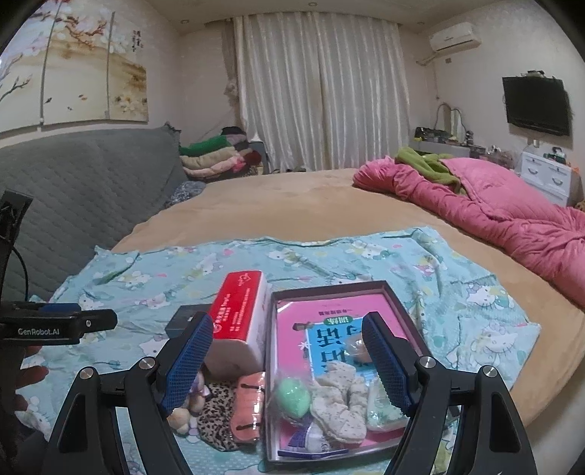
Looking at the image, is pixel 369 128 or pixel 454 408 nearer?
pixel 454 408

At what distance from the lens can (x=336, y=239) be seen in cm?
66.0

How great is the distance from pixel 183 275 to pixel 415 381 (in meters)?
0.601

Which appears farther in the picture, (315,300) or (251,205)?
(251,205)

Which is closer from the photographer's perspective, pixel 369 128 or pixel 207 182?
pixel 207 182

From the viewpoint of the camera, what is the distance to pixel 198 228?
86.2cm

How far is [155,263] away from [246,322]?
505 mm

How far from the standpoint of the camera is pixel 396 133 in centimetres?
276.1

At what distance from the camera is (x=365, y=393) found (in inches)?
8.95

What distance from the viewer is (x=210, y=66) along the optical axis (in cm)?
224.5

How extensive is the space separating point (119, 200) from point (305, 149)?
2274 mm

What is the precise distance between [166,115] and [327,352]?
251.0 cm

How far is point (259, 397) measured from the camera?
221 millimetres

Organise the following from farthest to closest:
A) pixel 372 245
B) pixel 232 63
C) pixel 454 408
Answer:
pixel 232 63 → pixel 372 245 → pixel 454 408

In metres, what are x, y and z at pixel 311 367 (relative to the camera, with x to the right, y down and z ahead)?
(0.028, 0.182, 0.293)

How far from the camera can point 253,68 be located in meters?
2.284

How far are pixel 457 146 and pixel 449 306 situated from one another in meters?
2.616

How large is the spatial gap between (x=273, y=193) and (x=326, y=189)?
288 millimetres

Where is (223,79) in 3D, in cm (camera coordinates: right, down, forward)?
(-84.4, -197.9, 234.5)

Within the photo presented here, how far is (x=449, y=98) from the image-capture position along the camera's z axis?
2161 millimetres

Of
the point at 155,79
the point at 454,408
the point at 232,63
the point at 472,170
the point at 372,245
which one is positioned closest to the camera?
the point at 454,408

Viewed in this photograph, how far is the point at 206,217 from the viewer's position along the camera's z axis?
971 mm

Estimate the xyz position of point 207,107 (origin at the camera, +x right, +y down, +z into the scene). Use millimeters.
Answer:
(-1040, -1624, 2451)
